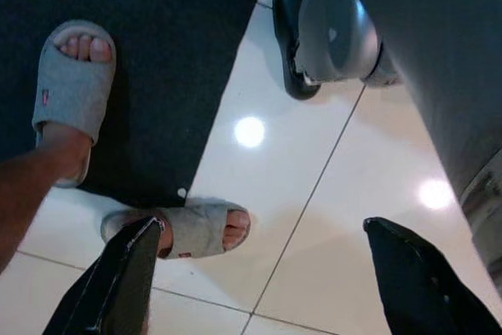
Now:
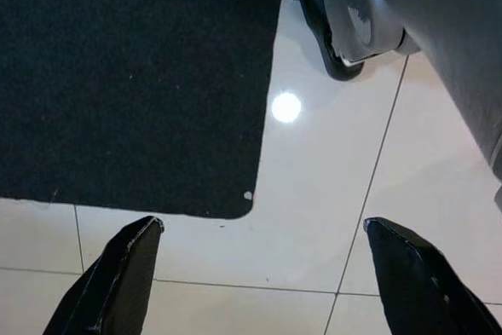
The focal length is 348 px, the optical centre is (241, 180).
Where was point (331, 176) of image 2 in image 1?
[270, 191]
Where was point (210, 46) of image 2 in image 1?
[175, 29]
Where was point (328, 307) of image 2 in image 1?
[240, 326]
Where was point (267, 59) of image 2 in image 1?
[229, 58]
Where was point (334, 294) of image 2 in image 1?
[249, 314]
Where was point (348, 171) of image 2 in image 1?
[286, 190]
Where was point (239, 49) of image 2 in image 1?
[204, 41]
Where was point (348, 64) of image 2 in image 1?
[308, 82]
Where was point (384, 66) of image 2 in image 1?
[339, 95]
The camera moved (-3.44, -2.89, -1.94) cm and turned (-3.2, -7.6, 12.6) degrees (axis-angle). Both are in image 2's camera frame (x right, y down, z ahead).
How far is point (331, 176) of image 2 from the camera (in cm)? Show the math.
Match in image 1: (270, 191)
Lens distortion: small
With the camera's turn undone = (270, 191) rotated by (3.2, 7.6, -12.6) degrees = (317, 160)
Parallax in y = 160 - 176 = -16 px
Pixels from centre = 160 - 180 = -20 px
Depth = (focal length × move down - pixels from centre × move ahead) / parallax = (348 × (-2.89) - (-20) × (-1.94)) / (-16) = (-1005.72 - 38.8) / (-16) = -1044.52 / (-16) = 65.3 cm
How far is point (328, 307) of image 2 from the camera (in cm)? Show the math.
Match in image 1: (240, 326)
Lens distortion: small
With the camera's turn undone = (240, 326) rotated by (3.2, 7.6, -12.6) degrees = (315, 297)
Parallax in x = 315 - 328 = -13 px
Pixels from centre = 315 - 241 = 74 px
Depth = (focal length × move right - pixels from centre × move ahead) / parallax = (348 × (-3.44) - 74 × (-1.94)) / (-13) = (-1197.12 - (-143.56)) / (-13) = -1053.56 / (-13) = 81.0 cm
